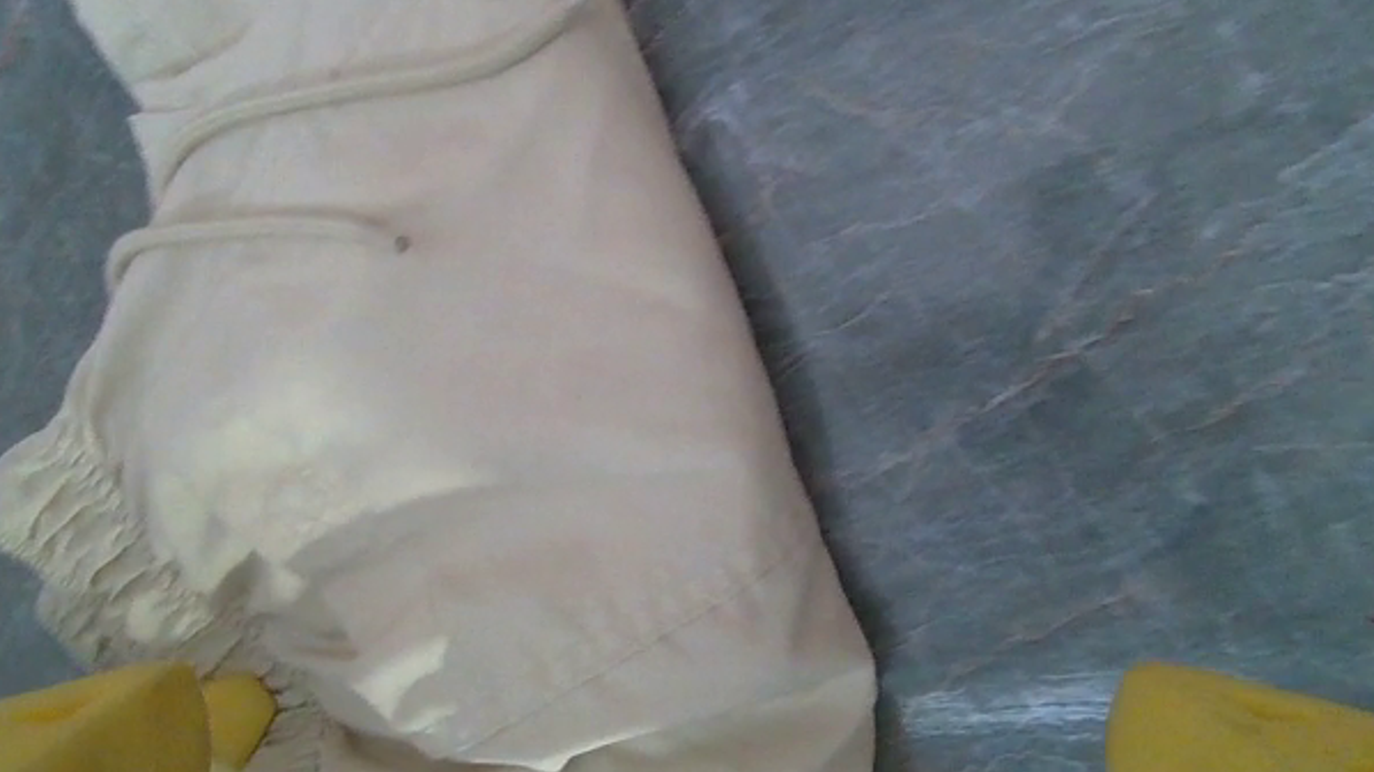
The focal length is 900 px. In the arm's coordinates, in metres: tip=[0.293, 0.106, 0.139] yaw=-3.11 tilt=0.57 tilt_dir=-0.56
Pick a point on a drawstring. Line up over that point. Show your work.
Drawstring: pixel (469, 65)
Going straight down, the gripper lands at: (914, 453)
Gap right in the image ≈ -0.093 m
Gap up in the image ≈ 0.085 m
Image right, in the arm's axes = (cos(yaw), sin(yaw)) = (cos(-3.11), sin(-3.11)) = (-1.000, -0.032)
Image up, in the arm's axes = (-sin(yaw), cos(yaw)) = (0.032, -1.000)
Move = gap right × image right + gap up × image up = -0.093 × (-1.000, -0.032) + 0.085 × (0.032, -1.000) = (0.096, -0.082) m
New position = tip + move = (0.293, 0.106) + (0.096, -0.082) = (0.389, 0.024) m
Distance to move = √(0.096² + (-0.082)²) = 0.126 m
Already lined up (within 0.02 m)? 0.126 ≥ 0.02, so no
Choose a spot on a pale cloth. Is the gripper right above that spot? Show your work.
Pale cloth: pixel (433, 462)
Going straight down, the gripper lands at: (914, 453)
Gap right in the image ≈ -0.099 m
Gap up in the image ≈ -0.004 m
Image right, in the arm's axes = (cos(yaw), sin(yaw)) = (cos(-3.11), sin(-3.11)) = (-1.000, -0.032)
Image up, in the arm's axes = (-sin(yaw), cos(yaw)) = (0.032, -1.000)
Move = gap right × image right + gap up × image up = -0.099 × (-1.000, -0.032) + (-0.004) × (0.032, -1.000) = (0.099, 0.007) m
New position = tip + move = (0.293, 0.106) + (0.099, 0.007) = (0.392, 0.113) m
Distance to move = √(0.099² + 0.007²) = 0.099 m
Lined up (within 0.02 m)? 0.099 ≥ 0.02, so no
